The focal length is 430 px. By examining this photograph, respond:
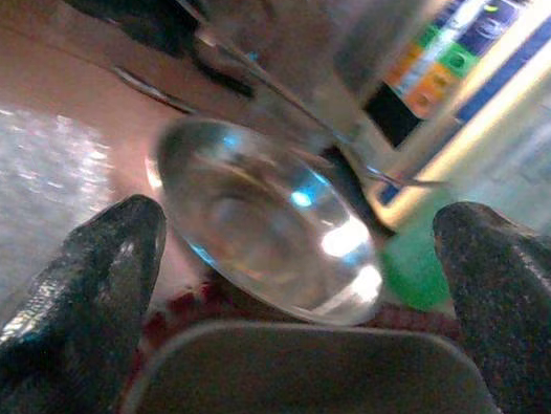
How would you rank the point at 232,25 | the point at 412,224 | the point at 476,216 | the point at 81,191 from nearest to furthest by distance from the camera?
the point at 476,216 < the point at 81,191 < the point at 412,224 < the point at 232,25

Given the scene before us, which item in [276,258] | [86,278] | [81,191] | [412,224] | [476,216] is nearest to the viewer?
[86,278]

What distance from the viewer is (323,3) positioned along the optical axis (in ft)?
1.258

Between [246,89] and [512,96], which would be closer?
[512,96]

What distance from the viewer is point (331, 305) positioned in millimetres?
230

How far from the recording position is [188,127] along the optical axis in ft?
0.887

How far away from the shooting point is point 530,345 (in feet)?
0.220

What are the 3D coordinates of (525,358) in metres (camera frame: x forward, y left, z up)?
(0.069, -0.040, -0.024)

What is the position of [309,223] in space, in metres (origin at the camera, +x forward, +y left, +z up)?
(0.302, -0.024, -0.012)

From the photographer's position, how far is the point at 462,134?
0.316 metres

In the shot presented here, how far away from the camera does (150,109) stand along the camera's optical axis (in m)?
0.319

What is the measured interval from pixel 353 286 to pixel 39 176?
0.573 feet

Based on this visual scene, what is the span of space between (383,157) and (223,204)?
16.2cm

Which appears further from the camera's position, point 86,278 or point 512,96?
point 512,96

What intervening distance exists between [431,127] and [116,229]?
31.0 cm

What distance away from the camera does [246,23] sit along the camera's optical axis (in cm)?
38.4

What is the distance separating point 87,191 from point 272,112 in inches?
9.57

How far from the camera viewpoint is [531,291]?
0.219 feet

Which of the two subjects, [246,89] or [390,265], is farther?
[246,89]

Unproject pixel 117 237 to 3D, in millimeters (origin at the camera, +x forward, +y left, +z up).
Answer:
(75, 28, -5)

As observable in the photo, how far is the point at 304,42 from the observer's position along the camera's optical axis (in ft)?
1.317

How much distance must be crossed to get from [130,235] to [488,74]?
12.25 inches

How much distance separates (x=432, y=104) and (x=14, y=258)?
0.310 metres
